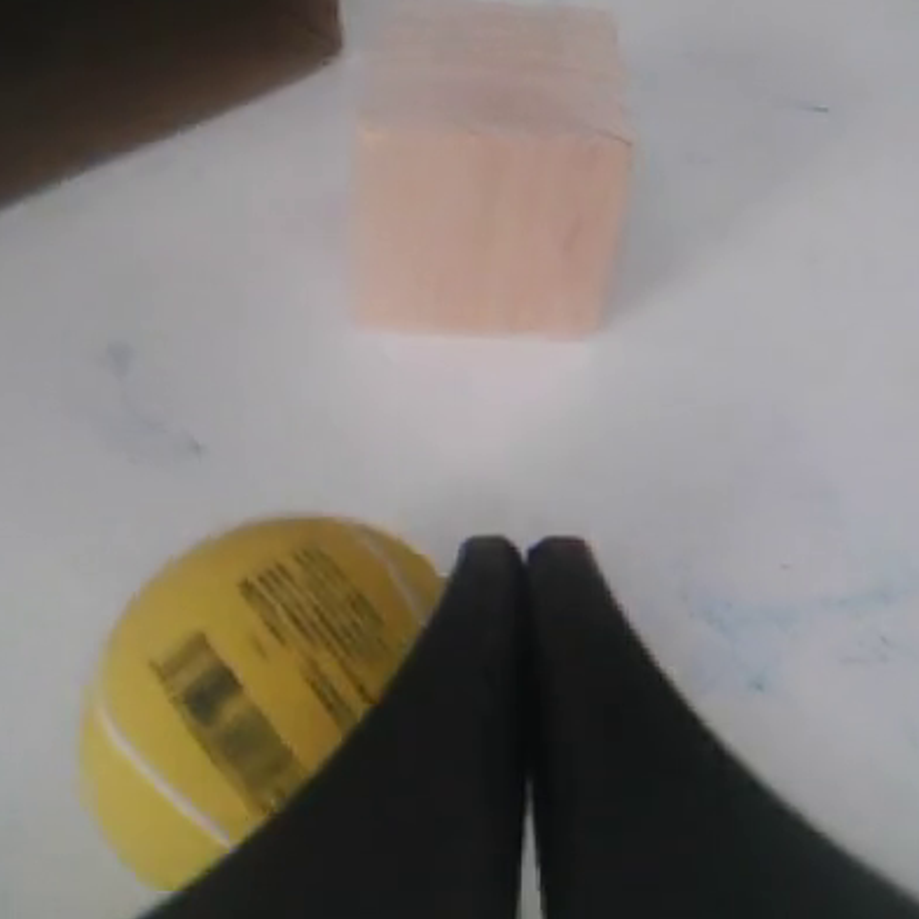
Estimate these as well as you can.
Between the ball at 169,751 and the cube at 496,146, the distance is 0.135 metres.
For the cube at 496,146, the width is 0.056 metres.
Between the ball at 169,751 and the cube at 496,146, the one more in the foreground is the ball.
